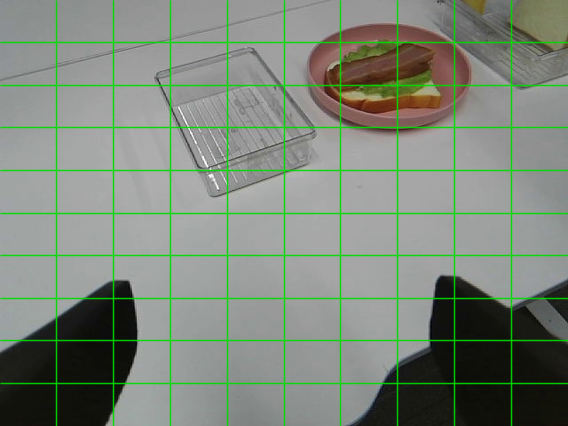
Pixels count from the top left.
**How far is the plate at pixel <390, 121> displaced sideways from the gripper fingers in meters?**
right: 0.133 m

